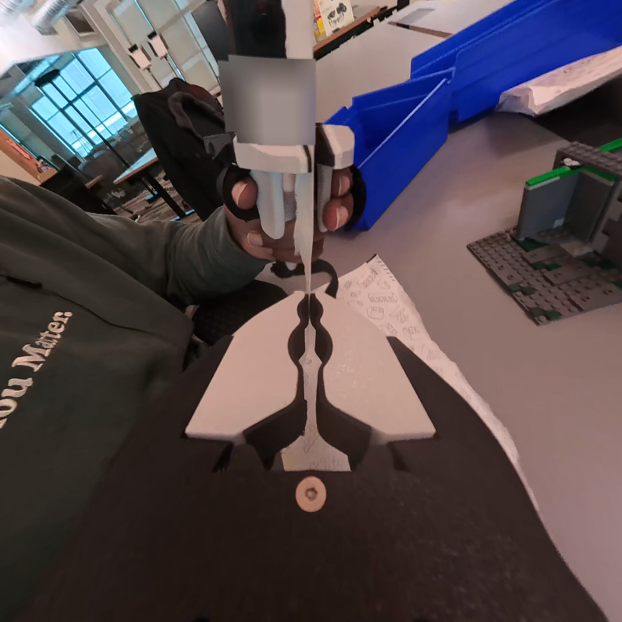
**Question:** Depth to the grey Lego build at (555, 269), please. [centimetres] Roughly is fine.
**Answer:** About 25 centimetres.

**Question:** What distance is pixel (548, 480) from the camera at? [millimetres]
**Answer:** About 174 millimetres.

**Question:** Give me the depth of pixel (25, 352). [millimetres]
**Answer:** About 217 millimetres.

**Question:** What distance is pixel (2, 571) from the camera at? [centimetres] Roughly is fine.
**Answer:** About 17 centimetres.

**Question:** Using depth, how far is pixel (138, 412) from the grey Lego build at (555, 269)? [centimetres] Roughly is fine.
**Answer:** About 43 centimetres.

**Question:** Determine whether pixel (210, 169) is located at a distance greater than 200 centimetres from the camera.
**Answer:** Nope.

